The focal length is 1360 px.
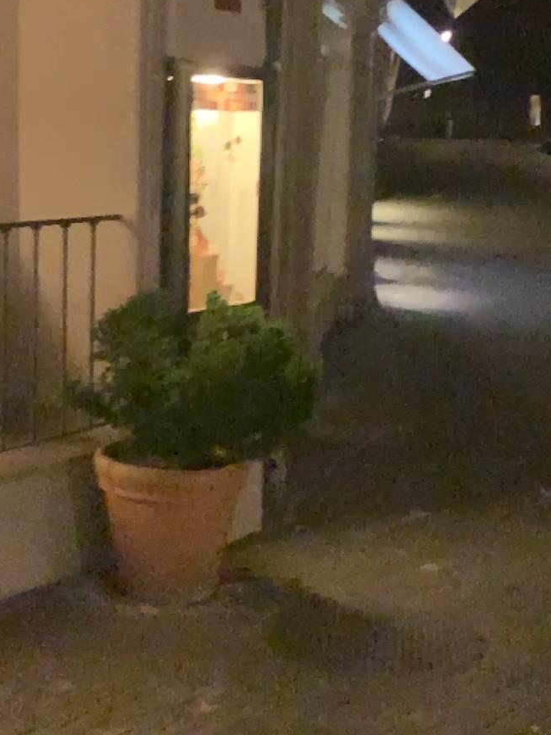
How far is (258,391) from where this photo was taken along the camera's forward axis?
15.4 feet

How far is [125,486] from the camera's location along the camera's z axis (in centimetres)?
473

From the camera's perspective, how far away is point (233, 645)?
446cm

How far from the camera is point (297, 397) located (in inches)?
189

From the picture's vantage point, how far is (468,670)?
4.33m

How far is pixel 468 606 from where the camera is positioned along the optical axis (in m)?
4.86
